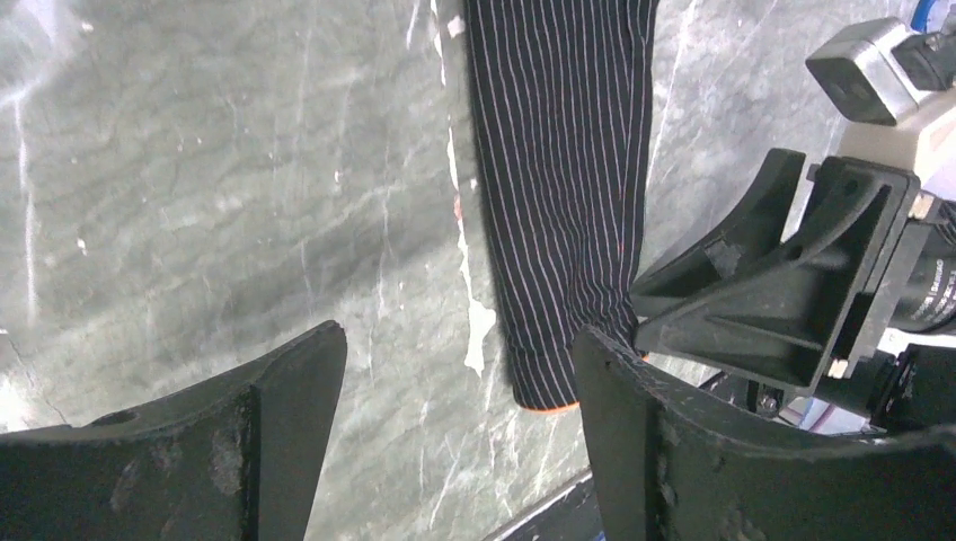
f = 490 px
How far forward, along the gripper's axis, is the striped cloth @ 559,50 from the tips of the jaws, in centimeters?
12.8

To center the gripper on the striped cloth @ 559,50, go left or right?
right

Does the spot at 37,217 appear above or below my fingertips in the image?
above

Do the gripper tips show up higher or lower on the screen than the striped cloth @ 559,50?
lower

